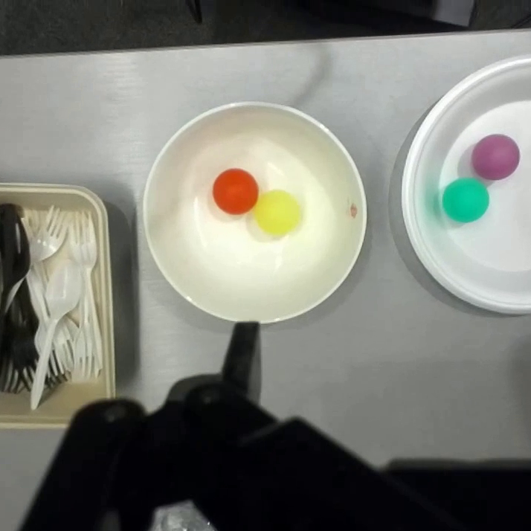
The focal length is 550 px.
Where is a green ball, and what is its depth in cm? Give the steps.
Location: (466, 194)
Edges: (442, 200), (488, 200)
Span in the image = 488 − 442 = 46 px
Physical span ≈ 3.9 cm
Distance from the camera = focal length × physical span / span in the image = 550 × 3.9 / 46 = 46.6 cm
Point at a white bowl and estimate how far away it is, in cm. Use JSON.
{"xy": [252, 276], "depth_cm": 49.6}
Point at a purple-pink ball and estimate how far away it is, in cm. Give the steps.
Location: (496, 157)
Edges: (495, 134), (495, 179)
Span in the image = 179 − 134 = 45 px
Physical span ≈ 3.8 cm
Distance from the camera = focal length × physical span / span in the image = 550 × 3.8 / 45 = 46.4 cm
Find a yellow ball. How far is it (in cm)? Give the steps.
Location: (278, 209)
Edges: (265, 193), (288, 231)
Span in the image = √((288 − 265)² + (231 − 193)²) = 44 px
Physical span ≈ 3.9 cm
Distance from the camera = focal length × physical span / span in the image = 550 × 3.9 / 44 = 48.8 cm
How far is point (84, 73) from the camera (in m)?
0.483
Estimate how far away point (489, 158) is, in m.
0.468
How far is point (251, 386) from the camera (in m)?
0.131
